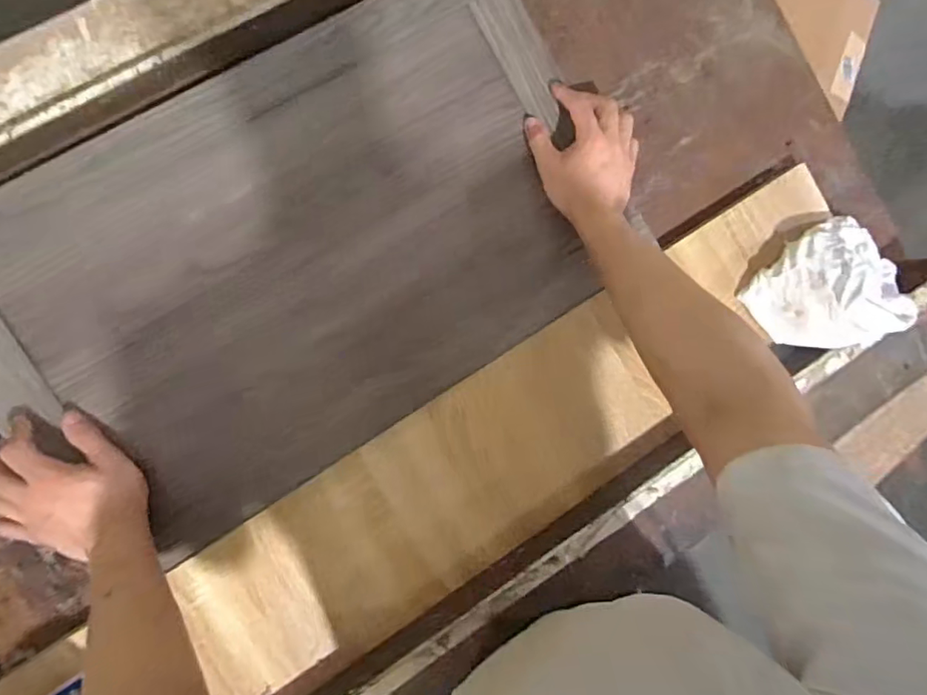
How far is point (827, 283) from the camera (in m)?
0.577
